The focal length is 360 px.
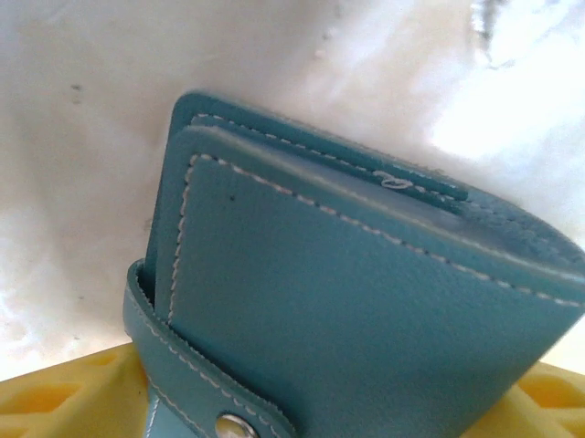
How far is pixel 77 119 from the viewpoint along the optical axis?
7.3cm

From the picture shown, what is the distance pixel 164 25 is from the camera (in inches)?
2.48

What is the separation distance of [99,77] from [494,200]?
0.08m

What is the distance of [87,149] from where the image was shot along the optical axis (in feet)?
0.25

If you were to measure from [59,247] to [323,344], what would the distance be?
2.77 inches

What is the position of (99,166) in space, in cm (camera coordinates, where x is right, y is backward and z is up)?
(-4.2, -7.7, 1.2)

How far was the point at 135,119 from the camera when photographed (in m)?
0.07

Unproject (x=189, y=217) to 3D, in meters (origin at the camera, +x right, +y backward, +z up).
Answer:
(-0.018, -0.062, 0.001)

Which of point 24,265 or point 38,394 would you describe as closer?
point 38,394

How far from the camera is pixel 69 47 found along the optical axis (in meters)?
0.07

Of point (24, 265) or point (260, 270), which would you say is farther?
point (24, 265)

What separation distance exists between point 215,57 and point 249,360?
0.06m

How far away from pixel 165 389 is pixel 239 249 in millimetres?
41

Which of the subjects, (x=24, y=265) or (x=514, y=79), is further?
(x=24, y=265)

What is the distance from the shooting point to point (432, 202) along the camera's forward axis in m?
0.06

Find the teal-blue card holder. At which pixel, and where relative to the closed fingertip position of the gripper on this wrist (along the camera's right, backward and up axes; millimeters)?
[366, 302], offset (11, 37, 23)

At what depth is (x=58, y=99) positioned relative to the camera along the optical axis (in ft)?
0.23

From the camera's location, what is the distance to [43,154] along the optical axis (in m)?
0.08

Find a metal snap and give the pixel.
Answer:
(229,424)
